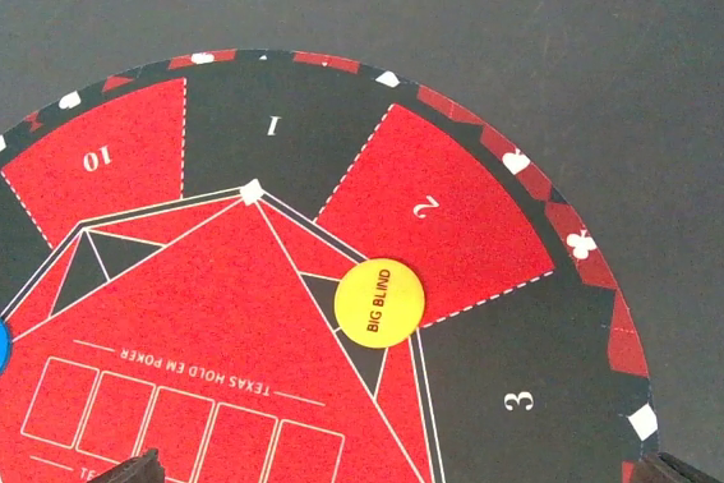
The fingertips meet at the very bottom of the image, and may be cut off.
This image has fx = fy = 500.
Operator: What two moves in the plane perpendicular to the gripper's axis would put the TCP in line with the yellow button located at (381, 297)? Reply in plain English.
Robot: To center the yellow button located at (381, 297) on the tool axis, the gripper moves 0.7 cm to the left and 4.0 cm down.
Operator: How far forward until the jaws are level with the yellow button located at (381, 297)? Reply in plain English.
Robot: Measured along the approach axis, the fingertips are short of the yellow button located at (381, 297) by 17.2 cm.
